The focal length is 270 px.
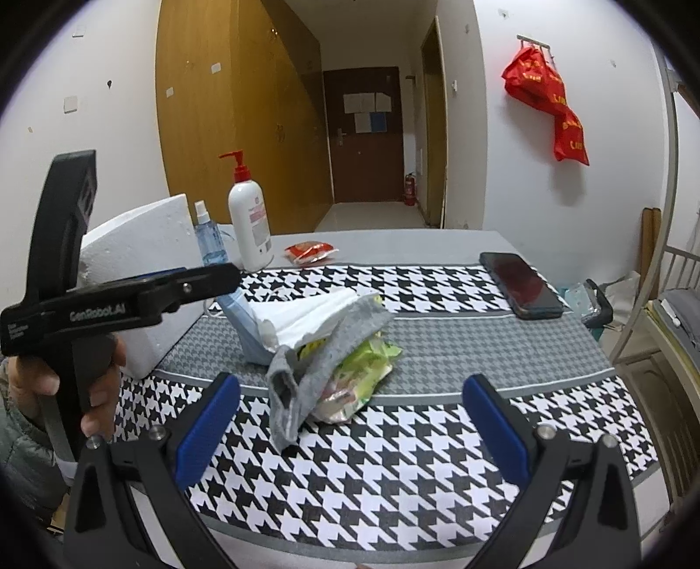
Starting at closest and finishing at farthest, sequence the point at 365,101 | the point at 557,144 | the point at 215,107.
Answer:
the point at 557,144, the point at 215,107, the point at 365,101

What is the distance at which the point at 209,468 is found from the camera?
0.152 metres

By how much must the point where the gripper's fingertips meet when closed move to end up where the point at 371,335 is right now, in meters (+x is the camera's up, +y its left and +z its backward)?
(0.009, -0.014, -0.069)

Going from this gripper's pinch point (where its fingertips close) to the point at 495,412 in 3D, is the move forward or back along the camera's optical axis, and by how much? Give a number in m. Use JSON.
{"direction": "back", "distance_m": 0.051}

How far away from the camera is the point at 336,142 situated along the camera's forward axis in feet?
10.790

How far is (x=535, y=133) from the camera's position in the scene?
2.881ft

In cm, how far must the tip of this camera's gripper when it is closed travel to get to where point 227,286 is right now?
8.5

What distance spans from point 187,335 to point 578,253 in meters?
1.822

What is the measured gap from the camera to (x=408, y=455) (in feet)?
0.530

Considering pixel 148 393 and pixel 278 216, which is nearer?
pixel 148 393

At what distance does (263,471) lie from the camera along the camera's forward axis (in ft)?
0.507

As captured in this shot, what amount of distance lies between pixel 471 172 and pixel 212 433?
5.148 ft

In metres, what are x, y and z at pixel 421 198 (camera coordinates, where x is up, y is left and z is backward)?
(1.204, -0.856, -3.020)

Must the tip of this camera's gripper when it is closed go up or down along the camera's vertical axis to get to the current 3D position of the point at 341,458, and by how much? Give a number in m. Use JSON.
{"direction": "down", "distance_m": 0.076}

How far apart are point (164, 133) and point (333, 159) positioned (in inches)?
104.41

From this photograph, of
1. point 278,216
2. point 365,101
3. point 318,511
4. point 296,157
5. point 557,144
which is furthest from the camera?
point 365,101

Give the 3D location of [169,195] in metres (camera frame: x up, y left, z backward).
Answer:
(0.662, 1.180, -1.354)

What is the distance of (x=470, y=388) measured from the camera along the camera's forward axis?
0.327ft

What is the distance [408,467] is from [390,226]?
2.769m

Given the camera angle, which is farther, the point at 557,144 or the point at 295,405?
the point at 557,144

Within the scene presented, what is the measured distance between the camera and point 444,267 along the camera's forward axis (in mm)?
386

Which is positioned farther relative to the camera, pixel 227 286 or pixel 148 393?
pixel 148 393

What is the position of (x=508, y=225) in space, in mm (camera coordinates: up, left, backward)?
(373, -807, -1171)

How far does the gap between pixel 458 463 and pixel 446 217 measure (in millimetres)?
2042

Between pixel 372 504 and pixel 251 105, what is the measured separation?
1814 millimetres

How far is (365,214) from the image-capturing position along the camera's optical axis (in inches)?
126.35

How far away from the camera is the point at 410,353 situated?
0.247m
